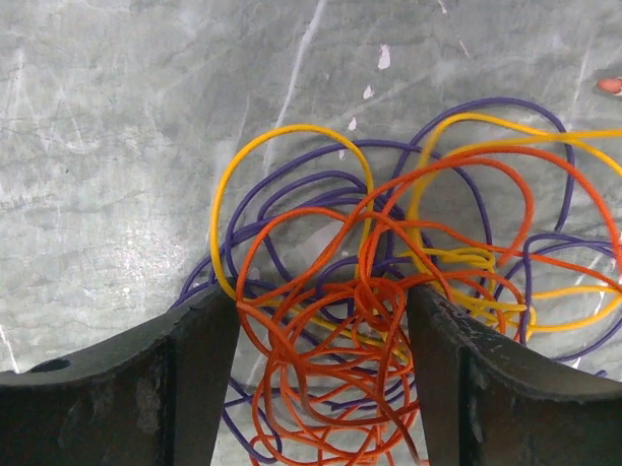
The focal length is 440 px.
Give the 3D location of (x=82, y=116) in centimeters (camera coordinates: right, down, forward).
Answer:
(-6.6, -3.4, 13.1)

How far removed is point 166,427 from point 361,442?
11.9cm

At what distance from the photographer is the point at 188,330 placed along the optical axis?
0.329 feet

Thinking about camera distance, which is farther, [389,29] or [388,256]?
[388,256]

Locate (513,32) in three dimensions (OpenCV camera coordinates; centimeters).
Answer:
(6.2, -6.1, 12.9)

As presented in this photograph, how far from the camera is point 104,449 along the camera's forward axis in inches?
2.60

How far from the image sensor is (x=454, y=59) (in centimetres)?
13.1

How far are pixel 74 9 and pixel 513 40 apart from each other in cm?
12.6

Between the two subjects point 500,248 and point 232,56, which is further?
point 500,248

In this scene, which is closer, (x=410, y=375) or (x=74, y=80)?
(x=74, y=80)

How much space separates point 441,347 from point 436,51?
0.088m

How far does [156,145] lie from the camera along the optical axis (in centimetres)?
13.6

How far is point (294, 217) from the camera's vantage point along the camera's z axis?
0.482 ft

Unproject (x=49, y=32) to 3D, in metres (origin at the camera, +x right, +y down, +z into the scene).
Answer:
(-0.071, -0.054, 0.123)

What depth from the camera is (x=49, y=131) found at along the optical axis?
0.133 meters

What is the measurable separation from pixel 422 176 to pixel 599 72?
0.221ft

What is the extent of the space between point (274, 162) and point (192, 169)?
0.025 m

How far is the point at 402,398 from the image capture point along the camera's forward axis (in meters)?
0.174

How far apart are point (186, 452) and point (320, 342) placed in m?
0.069

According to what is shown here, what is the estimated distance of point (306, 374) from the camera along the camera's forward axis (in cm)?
15.1

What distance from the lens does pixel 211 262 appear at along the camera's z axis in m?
0.151
